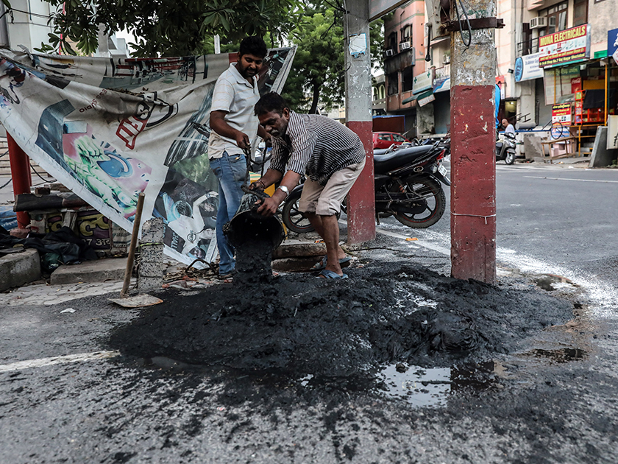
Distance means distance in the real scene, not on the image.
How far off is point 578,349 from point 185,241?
3.68m

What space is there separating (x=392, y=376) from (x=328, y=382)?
1.10ft

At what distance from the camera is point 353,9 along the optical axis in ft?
21.1

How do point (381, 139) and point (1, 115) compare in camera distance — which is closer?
point (1, 115)

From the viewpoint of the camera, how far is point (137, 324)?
146 inches

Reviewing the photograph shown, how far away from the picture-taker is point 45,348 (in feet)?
11.0

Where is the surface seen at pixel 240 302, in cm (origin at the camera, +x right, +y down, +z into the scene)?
(-46, 47, 368)

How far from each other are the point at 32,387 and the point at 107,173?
3.03m

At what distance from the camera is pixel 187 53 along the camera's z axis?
6707 millimetres

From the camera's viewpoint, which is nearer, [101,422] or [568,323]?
[101,422]

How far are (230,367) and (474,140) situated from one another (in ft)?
8.28

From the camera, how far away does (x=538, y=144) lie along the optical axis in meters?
22.5

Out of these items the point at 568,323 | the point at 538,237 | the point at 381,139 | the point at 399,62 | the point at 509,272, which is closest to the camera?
the point at 568,323

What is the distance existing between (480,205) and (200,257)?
2.75 m

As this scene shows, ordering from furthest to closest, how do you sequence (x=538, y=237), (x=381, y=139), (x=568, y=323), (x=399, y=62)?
1. (x=399, y=62)
2. (x=381, y=139)
3. (x=538, y=237)
4. (x=568, y=323)

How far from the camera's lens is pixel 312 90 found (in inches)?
1236

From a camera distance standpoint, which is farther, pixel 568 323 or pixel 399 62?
pixel 399 62

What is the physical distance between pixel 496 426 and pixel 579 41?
24817 mm

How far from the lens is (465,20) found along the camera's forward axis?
4110 millimetres

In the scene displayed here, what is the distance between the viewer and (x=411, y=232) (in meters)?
7.27

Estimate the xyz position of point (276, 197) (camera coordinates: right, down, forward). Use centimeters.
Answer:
(-22, -23, 367)

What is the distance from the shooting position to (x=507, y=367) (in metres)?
2.84

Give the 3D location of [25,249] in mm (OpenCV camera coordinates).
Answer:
(-2826, 172, 5412)
